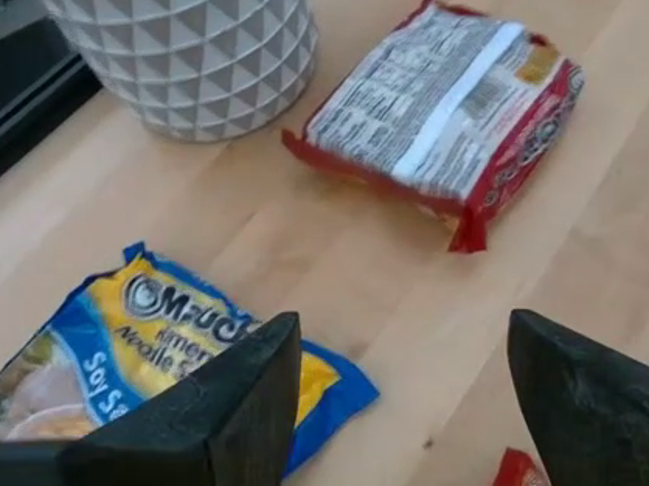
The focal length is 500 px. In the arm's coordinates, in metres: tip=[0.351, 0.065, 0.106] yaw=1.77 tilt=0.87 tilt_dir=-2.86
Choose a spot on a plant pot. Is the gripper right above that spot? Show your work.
Plant pot: at (191, 33)
Spot straight below the gripper: (419, 428)
Gap right in the image ≈ -0.094 m
Gap up in the image ≈ 0.160 m
Image right, in the arm's axes = (cos(yaw), sin(yaw)) = (cos(1.77), sin(1.77)) = (-0.198, 0.980)
Image up, in the arm's axes = (-sin(yaw), cos(yaw)) = (-0.980, -0.198)
Move = gap right × image right + gap up × image up = -0.094 × (-0.198, 0.980) + 0.160 × (-0.980, -0.198) = (-0.138, -0.124) m
New position = tip + move = (0.351, 0.065) + (-0.138, -0.124) = (0.213, -0.059) m
Distance to move = √((-0.138)² + (-0.124)²) = 0.186 m
Lined up (within 0.02 m)? 0.186 ≥ 0.02, so no
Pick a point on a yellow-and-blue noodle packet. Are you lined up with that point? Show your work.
Yellow-and-blue noodle packet: at (146, 320)
Spot straight below the gripper: (419, 428)
Gap right in the image ≈ -0.119 m
Gap up in the image ≈ 0.044 m
Image right, in the arm's axes = (cos(yaw), sin(yaw)) = (cos(1.77), sin(1.77)) = (-0.198, 0.980)
Image up, in the arm's axes = (-sin(yaw), cos(yaw)) = (-0.980, -0.198)
Move = gap right × image right + gap up × image up = -0.119 × (-0.198, 0.980) + 0.044 × (-0.980, -0.198) = (-0.020, -0.125) m
New position = tip + move = (0.351, 0.065) + (-0.020, -0.125) = (0.331, -0.060) m
Distance to move = √((-0.020)² + (-0.125)²) = 0.127 m
Lined up (within 0.02 m)? 0.127 ≥ 0.02, so no
